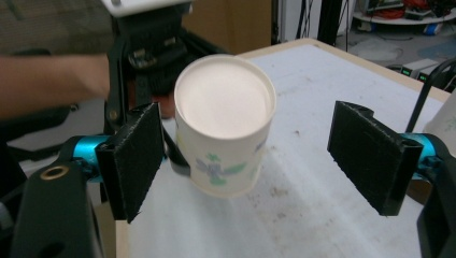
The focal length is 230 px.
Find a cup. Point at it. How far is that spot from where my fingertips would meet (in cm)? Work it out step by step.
Where the fingertips would meet: pixel (246, 142), depth ≈ 11.2 cm
Cup: pixel (224, 90), depth ≈ 14.0 cm
Forward = object depth - fingertip depth = 14.0 - 11.2 = 2.8 cm
Right of the fingertips ≈ -1.1 cm
Down from the fingertips ≈ -2.9 cm
Straight-line distance = sqrt(forward^2 + right^2 + down^2) = sqrt(2.8^2 + (-1.1)^2 + (-2.9)^2) = 4.2 cm
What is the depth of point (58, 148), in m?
1.22
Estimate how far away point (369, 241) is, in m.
0.22
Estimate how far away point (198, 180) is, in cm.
15.9
